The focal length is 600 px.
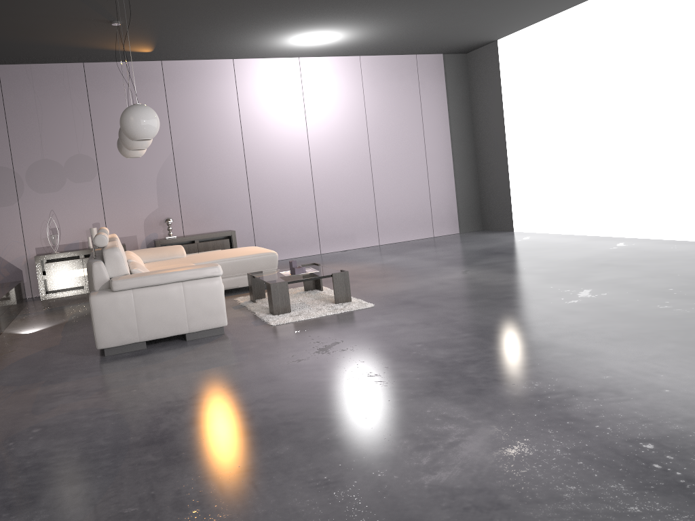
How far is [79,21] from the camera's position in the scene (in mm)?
6229

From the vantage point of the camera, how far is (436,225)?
1001 centimetres

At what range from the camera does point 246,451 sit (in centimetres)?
244

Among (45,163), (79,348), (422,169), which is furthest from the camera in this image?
(422,169)

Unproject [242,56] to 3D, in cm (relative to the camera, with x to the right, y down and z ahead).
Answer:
(-150, -249, 860)

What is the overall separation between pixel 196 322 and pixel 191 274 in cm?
36

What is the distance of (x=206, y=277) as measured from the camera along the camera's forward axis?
4512 mm

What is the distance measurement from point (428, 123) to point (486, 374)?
7.32 m

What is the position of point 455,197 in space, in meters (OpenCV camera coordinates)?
(1.82, -0.56, 10.13)

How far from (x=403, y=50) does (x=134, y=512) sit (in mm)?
8377

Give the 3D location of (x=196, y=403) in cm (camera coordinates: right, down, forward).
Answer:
(-77, 88, 307)

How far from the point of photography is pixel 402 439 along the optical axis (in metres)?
2.39

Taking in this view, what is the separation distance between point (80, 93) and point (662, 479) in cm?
801

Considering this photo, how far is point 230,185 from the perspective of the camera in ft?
28.7

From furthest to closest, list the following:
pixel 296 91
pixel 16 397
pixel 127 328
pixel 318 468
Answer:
pixel 296 91
pixel 127 328
pixel 16 397
pixel 318 468

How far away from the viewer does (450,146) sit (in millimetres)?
10055

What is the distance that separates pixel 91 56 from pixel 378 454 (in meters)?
7.09

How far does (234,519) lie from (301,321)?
2.79 meters

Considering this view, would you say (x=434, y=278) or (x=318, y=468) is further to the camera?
(x=434, y=278)

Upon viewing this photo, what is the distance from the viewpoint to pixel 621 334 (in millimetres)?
3467

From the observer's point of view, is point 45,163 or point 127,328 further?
point 45,163

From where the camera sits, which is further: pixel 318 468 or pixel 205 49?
pixel 205 49

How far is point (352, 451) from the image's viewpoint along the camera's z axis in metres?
2.33
